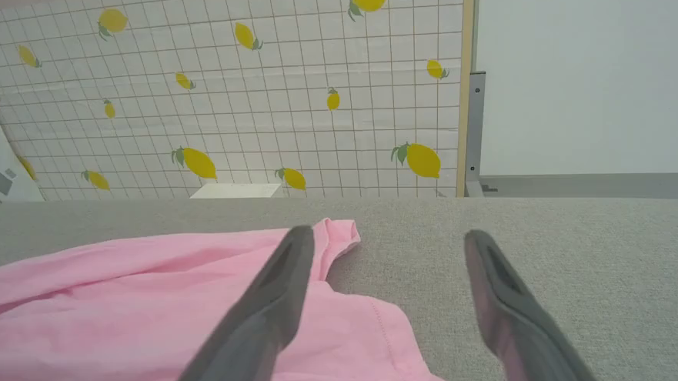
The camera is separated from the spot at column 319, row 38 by 820 millimetres.
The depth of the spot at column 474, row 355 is 213 millimetres.
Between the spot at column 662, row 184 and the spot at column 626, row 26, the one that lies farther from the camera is the spot at column 662, row 184.
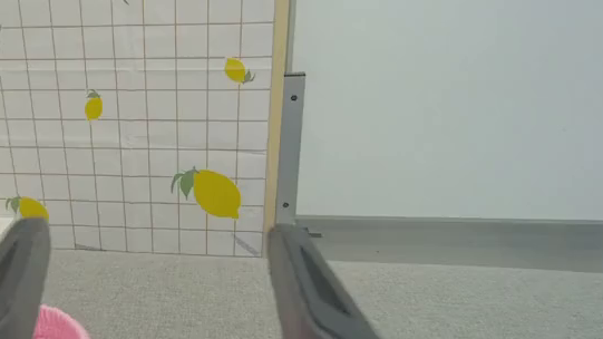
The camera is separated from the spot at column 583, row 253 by 1234 millimetres.
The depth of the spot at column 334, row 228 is 1160 millimetres.
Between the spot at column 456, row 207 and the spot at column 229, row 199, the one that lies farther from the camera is the spot at column 456, row 207.
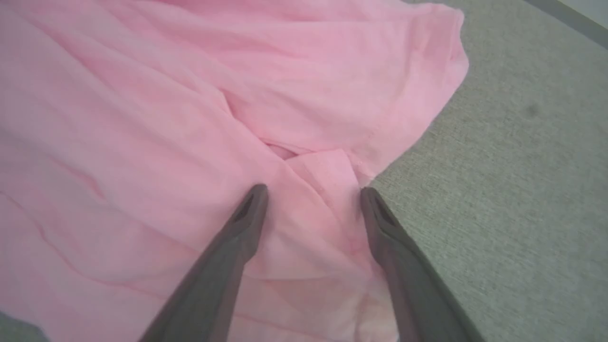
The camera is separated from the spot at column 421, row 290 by 61 millimetres.
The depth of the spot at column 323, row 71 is 118 millimetres.
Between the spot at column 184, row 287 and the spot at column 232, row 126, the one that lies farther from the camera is the spot at column 232, row 126.
